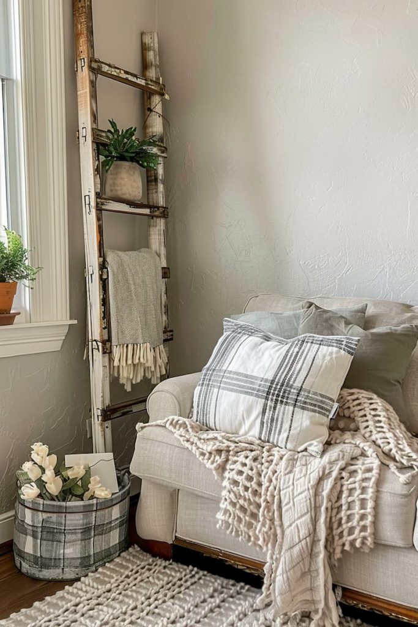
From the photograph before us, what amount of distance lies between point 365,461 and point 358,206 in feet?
3.95

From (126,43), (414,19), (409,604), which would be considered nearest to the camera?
(409,604)

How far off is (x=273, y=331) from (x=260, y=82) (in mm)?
1220

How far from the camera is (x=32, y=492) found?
2.03 metres

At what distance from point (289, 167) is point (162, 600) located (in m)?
1.79

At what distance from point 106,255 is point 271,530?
130cm

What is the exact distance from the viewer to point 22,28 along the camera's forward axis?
2314 mm

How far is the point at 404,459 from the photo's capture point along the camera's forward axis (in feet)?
5.53

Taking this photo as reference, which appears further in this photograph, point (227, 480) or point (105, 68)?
point (105, 68)

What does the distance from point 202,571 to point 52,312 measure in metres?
1.13

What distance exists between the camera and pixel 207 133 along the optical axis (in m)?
2.89

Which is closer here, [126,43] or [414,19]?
[414,19]

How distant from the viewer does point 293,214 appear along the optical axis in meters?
2.68

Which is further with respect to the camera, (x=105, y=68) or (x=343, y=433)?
(x=105, y=68)

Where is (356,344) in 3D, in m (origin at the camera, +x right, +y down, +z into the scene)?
(0.47, 0.10, 1.94)

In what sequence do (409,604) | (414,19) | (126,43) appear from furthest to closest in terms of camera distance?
(126,43)
(414,19)
(409,604)

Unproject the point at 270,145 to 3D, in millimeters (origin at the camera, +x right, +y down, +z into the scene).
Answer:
(275, -748, 2723)

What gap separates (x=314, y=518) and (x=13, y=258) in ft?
4.42

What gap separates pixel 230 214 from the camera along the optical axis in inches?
112

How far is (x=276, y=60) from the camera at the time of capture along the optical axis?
8.80ft

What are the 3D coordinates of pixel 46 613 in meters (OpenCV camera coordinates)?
(-0.48, 0.88, 1.80)

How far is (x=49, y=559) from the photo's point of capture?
2.01 metres

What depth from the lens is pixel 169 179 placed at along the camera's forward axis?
9.94ft
